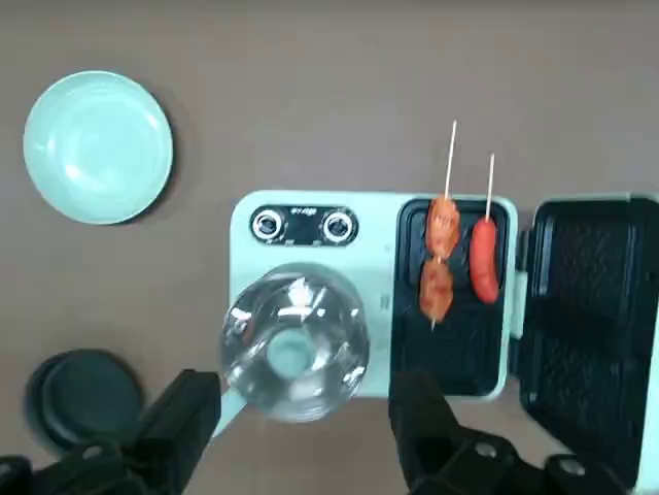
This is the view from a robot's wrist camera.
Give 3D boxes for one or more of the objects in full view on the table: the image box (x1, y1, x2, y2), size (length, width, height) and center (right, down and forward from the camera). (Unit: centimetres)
- mint green plate: [24, 71, 173, 224]; [19.7, 19.5, 1.6]; [-31.2, -13.3, 54.3] cm

